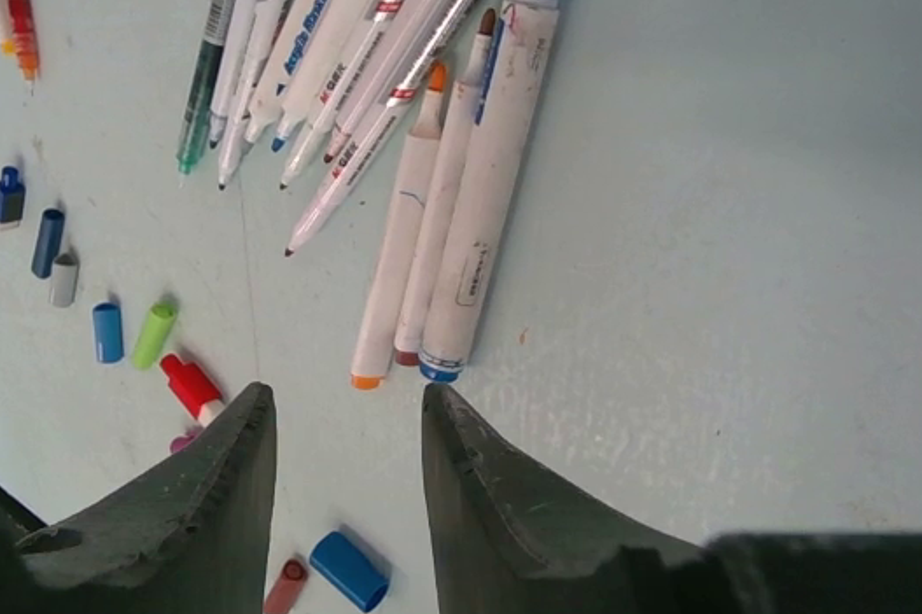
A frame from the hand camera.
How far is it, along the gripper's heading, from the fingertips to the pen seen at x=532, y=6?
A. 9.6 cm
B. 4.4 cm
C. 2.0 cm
A
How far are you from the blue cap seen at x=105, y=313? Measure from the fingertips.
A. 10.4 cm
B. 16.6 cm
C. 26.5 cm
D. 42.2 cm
C
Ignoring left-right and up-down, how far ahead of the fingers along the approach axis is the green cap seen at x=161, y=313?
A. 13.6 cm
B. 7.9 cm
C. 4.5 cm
A
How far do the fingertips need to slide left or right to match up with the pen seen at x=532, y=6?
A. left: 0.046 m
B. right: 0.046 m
B
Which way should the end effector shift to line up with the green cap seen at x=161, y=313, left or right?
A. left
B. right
A
